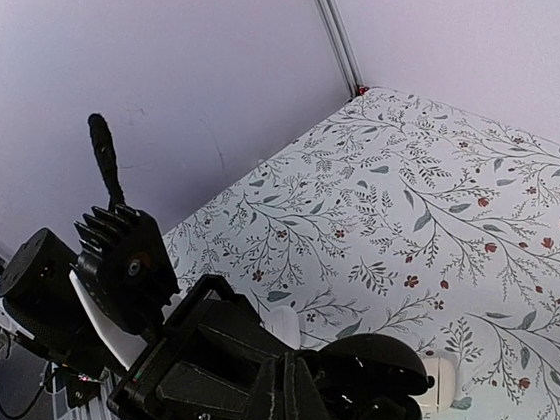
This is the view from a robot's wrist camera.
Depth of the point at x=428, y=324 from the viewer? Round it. Roughly 32cm.
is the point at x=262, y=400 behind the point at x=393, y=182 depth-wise no
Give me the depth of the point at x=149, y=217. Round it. Maybe 13cm.
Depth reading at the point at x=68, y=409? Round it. 40cm, roughly.
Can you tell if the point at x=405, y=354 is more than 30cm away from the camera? no
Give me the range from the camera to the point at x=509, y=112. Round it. The camera is 45cm from the point at x=509, y=112.
